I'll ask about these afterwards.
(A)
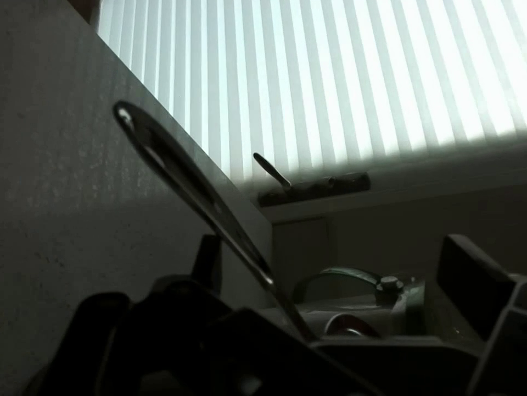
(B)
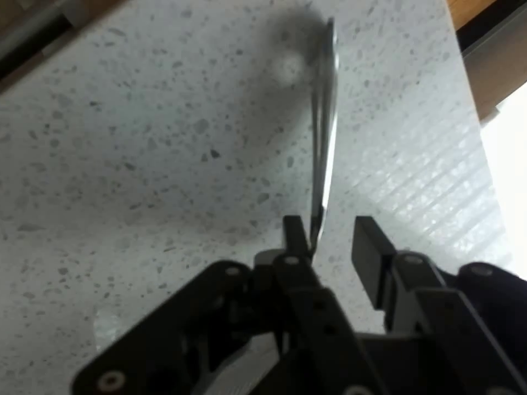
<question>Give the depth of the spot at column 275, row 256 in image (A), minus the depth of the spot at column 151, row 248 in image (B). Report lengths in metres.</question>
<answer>0.626m.</answer>
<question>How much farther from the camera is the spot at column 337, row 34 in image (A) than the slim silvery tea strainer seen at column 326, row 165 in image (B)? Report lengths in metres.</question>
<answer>0.872m.</answer>
